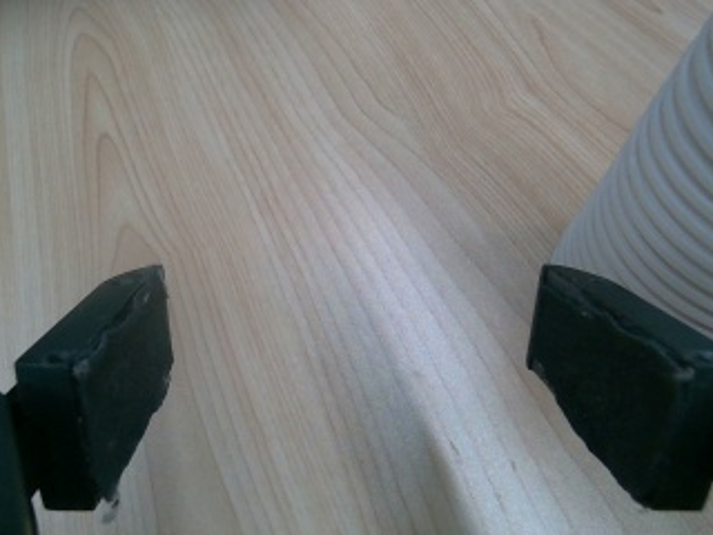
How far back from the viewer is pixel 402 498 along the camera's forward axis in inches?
5.70

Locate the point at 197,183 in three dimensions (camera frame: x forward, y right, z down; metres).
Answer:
(0.206, -0.070, -0.036)

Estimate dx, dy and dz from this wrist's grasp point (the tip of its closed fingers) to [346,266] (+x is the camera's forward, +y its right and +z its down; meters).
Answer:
(0.072, -0.002, -0.007)

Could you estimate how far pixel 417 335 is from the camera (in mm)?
171

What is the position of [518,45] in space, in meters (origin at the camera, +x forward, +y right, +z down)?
(0.250, 0.080, -0.111)

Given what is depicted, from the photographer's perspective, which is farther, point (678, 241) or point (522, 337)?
point (522, 337)

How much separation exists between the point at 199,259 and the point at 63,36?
0.184m

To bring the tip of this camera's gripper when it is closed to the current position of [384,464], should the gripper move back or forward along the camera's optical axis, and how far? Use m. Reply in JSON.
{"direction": "forward", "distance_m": 0.037}

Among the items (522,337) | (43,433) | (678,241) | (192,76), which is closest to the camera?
(43,433)

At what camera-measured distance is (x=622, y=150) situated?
0.462 ft

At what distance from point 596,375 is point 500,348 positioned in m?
0.089

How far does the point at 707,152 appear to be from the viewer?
4.09 inches

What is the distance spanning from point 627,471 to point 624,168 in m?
0.088

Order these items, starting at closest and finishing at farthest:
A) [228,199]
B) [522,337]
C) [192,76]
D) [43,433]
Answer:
[43,433], [522,337], [228,199], [192,76]

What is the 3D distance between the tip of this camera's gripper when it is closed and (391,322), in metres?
0.063

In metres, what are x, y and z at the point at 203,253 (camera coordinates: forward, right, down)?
(0.188, -0.061, -0.006)

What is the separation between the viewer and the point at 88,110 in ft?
0.757

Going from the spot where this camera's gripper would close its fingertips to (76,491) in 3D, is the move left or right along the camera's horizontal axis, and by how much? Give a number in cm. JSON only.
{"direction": "left", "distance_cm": 3.8}

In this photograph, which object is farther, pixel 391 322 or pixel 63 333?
pixel 391 322

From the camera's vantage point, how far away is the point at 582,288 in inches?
3.37

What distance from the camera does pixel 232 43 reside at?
255mm

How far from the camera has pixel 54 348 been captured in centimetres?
6.2

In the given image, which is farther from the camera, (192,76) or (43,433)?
(192,76)

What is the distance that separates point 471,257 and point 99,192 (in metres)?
0.160

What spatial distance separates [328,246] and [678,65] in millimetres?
117

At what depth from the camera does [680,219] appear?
4.51 inches
